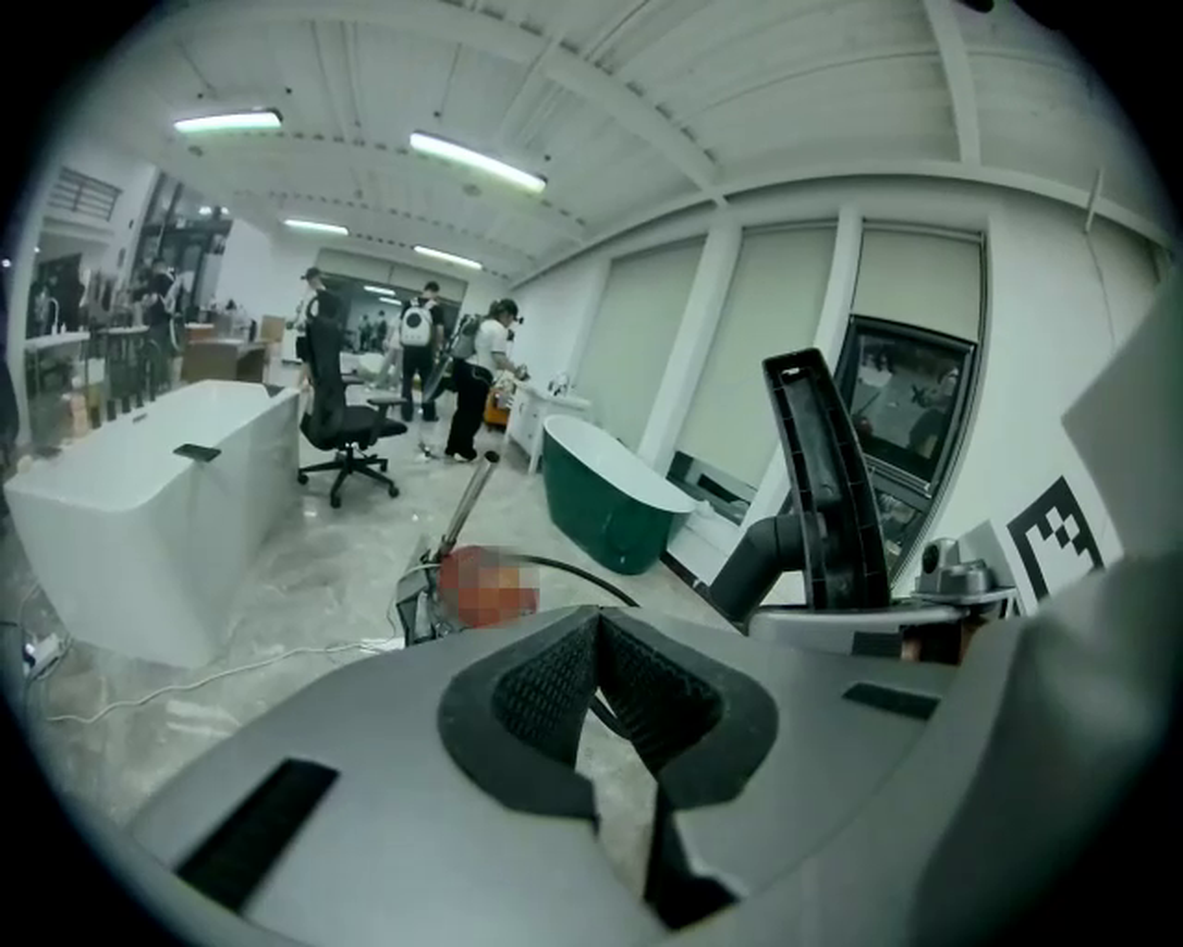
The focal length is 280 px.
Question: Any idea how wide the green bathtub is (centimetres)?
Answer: Roughly 96.8 cm.

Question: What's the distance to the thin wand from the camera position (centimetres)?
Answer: Roughly 57.4 cm.

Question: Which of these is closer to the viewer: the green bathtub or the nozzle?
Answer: The nozzle.

